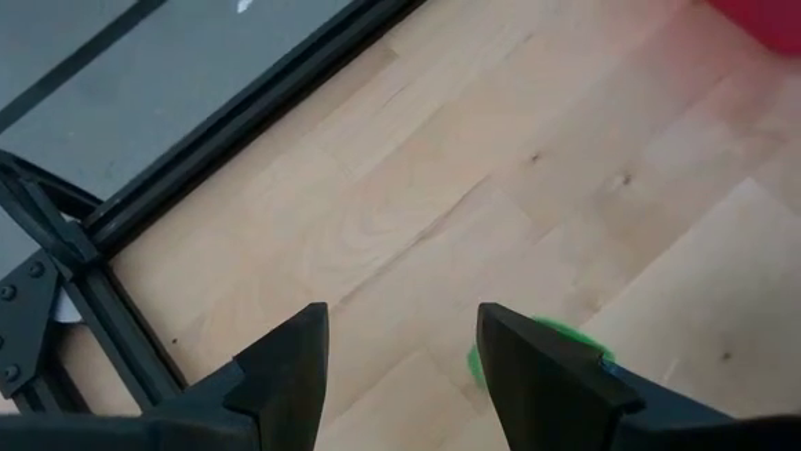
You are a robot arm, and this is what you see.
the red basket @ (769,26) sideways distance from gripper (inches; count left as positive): -8.4
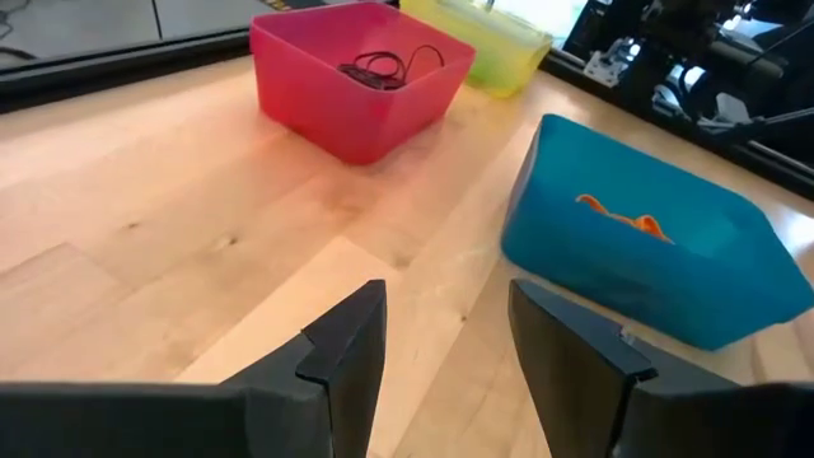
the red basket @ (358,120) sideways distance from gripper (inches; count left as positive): +1.9
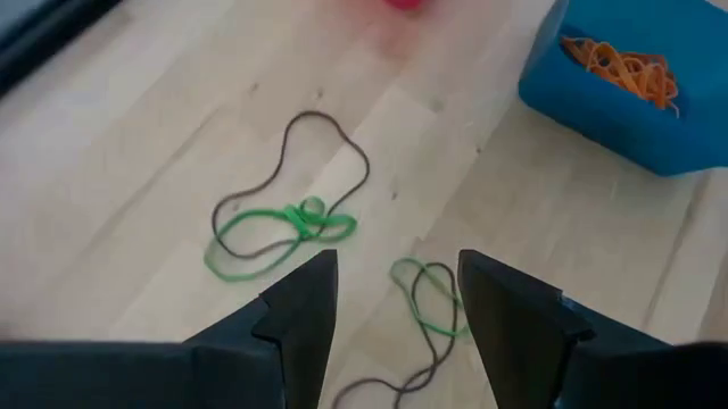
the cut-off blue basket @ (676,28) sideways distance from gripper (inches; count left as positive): -10.4
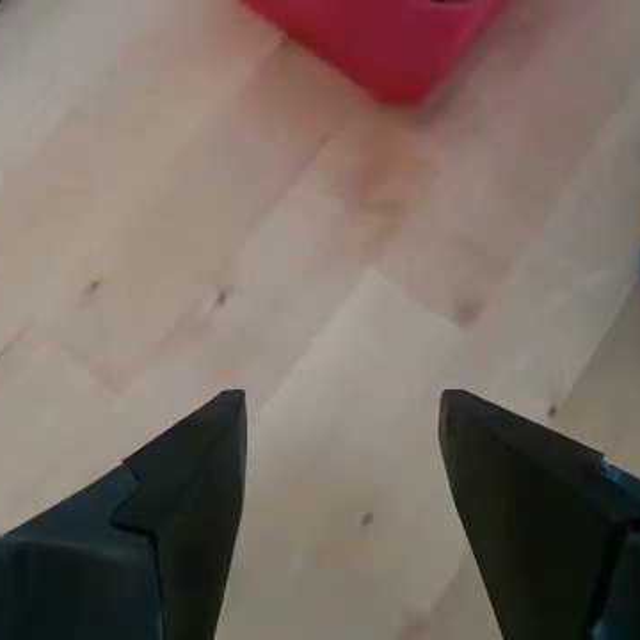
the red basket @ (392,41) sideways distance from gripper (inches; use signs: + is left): -1.1
